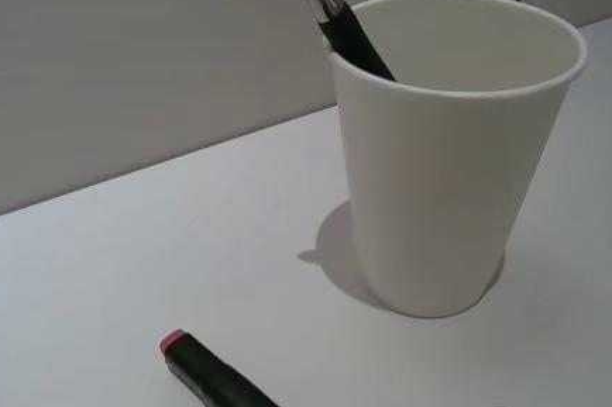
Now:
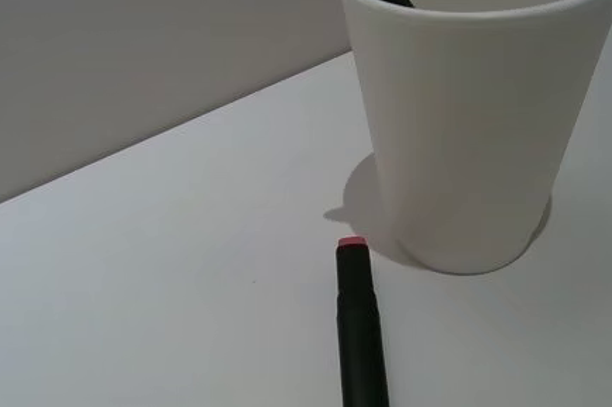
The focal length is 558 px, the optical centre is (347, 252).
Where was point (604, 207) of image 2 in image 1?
[551, 266]
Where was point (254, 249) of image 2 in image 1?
[233, 282]
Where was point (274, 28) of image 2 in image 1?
[264, 80]
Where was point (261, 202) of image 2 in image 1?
[242, 238]
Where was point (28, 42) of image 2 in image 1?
[36, 74]
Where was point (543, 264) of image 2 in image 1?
[495, 312]
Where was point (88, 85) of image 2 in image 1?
[86, 117]
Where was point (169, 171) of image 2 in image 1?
[156, 202]
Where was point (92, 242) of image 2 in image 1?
[78, 264]
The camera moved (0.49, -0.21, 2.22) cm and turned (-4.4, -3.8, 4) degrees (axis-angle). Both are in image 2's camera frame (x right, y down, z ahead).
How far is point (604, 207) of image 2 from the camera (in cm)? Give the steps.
Same point in image 1: (551, 266)
Lens distortion: small
Corrected for the turn = (551, 266) rotated by (4.4, 3.8, -4) degrees = (593, 207)
Shift in x = 593 − 604 = -11 px
Pixels from centre = 593 − 347 = 246 px
Depth = (focal length × move right − pixels from centre × move ahead) / shift = (558 × 0.49 − 246 × 2.22) / (-11) = (273.42 − 546.12) / (-11) = -272.7 / (-11) = 24.8 cm
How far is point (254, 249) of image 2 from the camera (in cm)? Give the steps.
Same point in image 1: (233, 282)
Lens distortion: small
Corrected for the turn = (233, 282) rotated by (4.4, 3.8, -4) degrees = (272, 246)
Shift in x = 272 − 254 = 18 px
Pixels from centre = 272 − 347 = -75 px
Depth = (focal length × move right − pixels from centre × move ahead) / shift = (558 × 0.49 − (-75) × 2.22) / 18 = (273.42 − (-166.5)) / 18 = 439.92 / 18 = 24.4 cm
